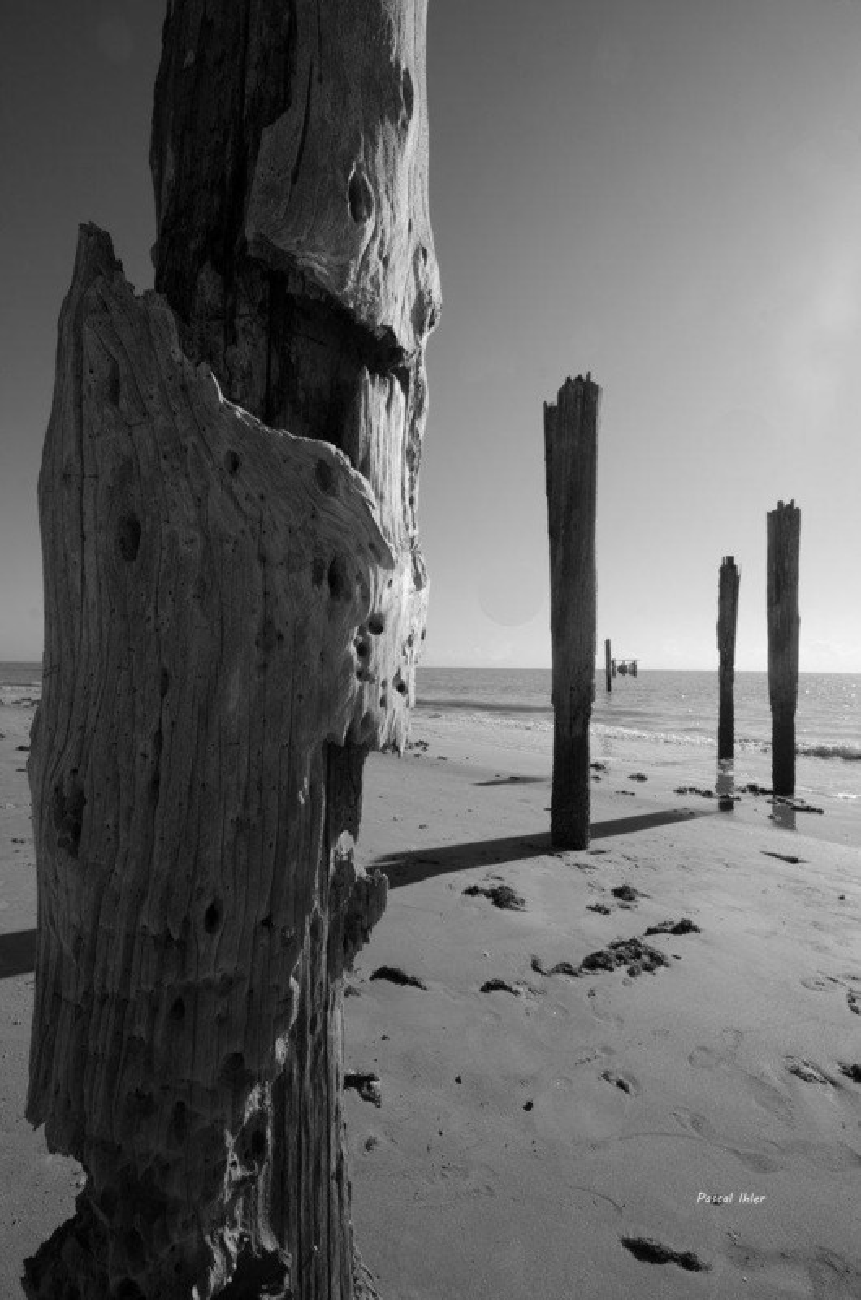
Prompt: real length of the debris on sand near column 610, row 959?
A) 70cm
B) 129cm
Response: A

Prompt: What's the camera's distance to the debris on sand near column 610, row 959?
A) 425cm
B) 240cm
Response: A

